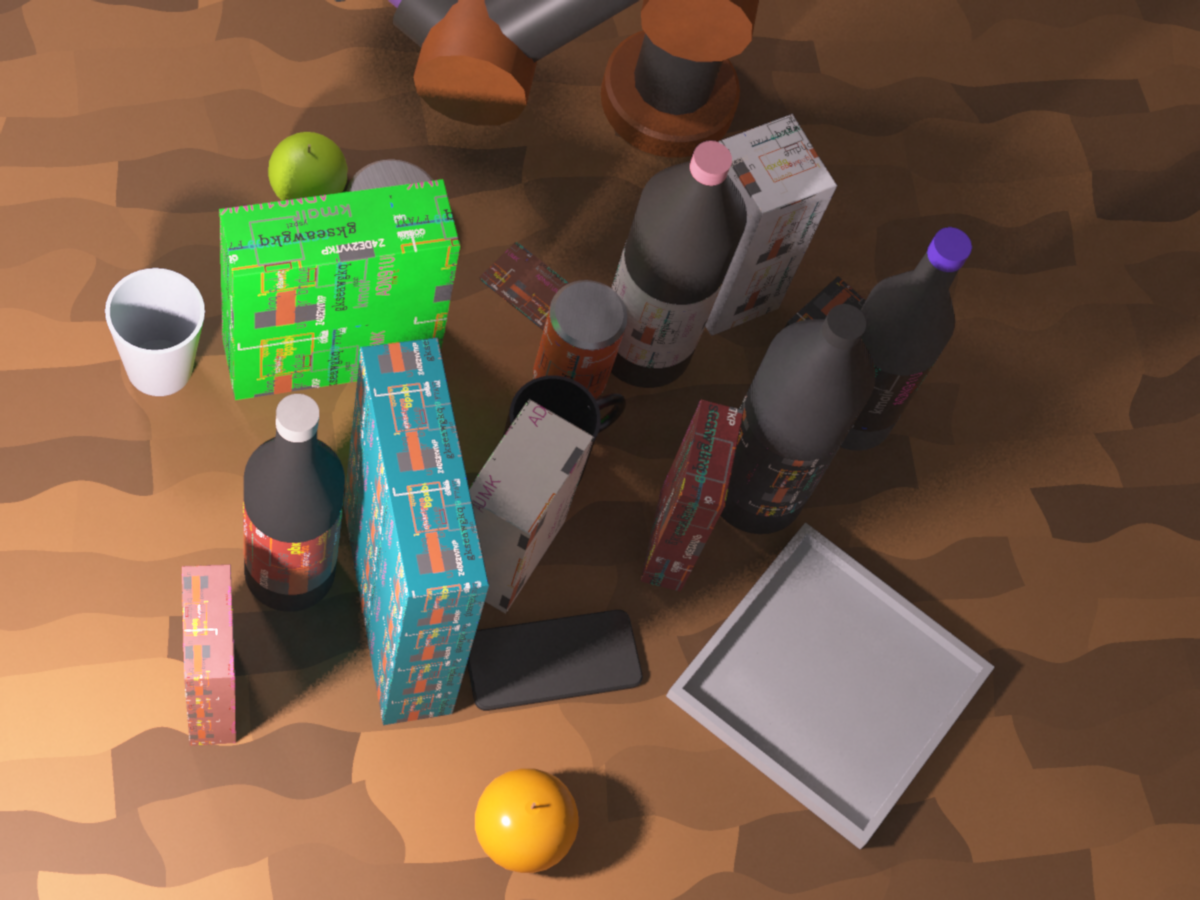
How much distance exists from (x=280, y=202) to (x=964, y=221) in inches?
27.41

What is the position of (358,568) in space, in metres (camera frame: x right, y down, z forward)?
(-0.199, 0.098, 1.742)

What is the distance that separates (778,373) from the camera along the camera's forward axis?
163.3 centimetres

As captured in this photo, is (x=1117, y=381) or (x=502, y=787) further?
(x=1117, y=381)

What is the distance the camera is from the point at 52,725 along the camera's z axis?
1677 millimetres

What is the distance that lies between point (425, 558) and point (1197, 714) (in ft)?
2.472

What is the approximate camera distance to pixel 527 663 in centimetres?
175.0

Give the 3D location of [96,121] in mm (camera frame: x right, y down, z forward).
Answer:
(-457, -298, 1914)

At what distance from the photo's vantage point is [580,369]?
1791 millimetres

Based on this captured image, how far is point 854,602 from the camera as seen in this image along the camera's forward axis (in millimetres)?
1824

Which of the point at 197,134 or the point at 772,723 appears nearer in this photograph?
the point at 772,723

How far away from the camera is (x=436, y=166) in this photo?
6.394 ft

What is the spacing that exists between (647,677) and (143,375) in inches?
19.37

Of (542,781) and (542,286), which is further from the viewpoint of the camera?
(542,286)

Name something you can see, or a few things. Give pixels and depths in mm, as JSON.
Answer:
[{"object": "box", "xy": [774, 218], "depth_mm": 1745}]

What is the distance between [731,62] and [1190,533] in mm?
624

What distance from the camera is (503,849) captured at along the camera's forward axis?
1.631 m

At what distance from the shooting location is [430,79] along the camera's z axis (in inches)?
70.71
